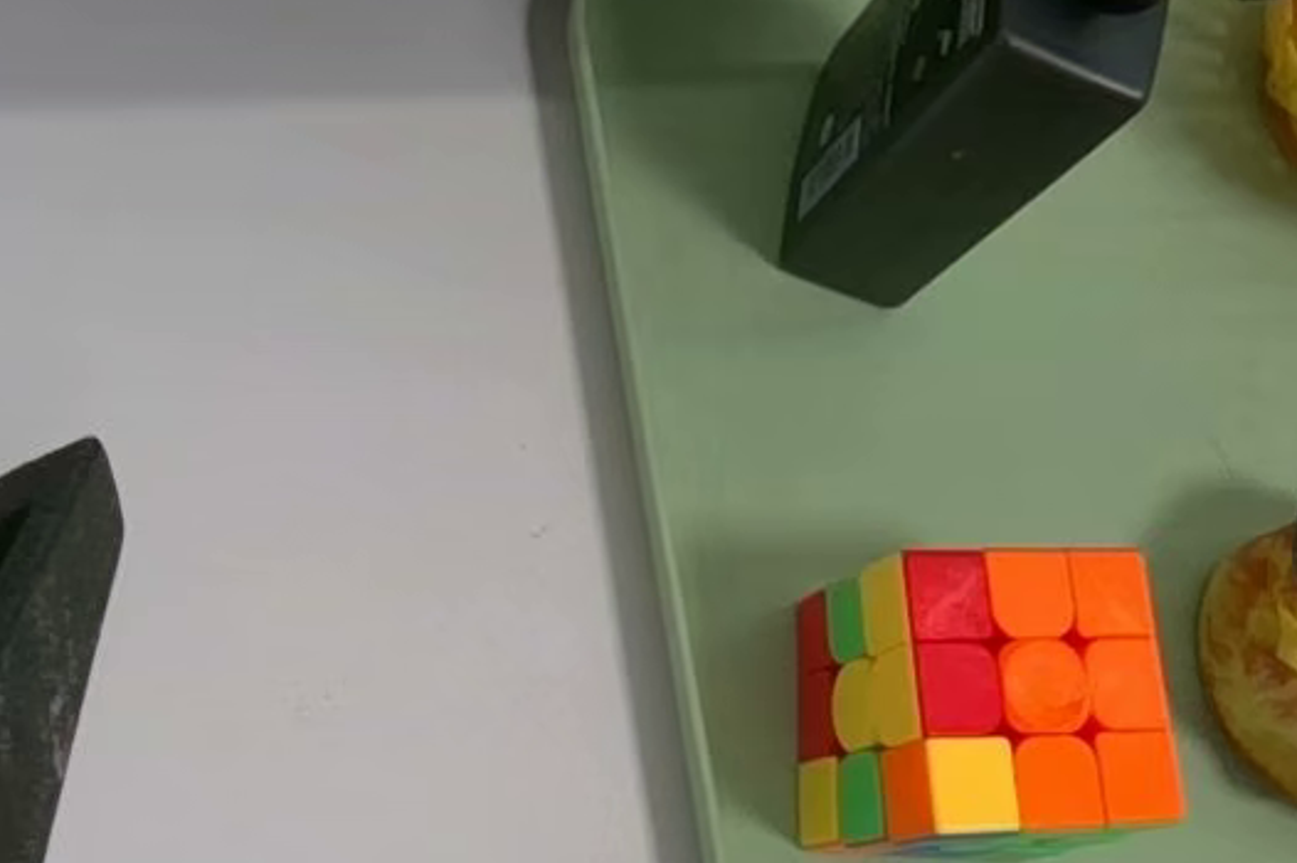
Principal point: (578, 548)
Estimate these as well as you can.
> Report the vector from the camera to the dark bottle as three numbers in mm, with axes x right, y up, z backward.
75, 87, -297
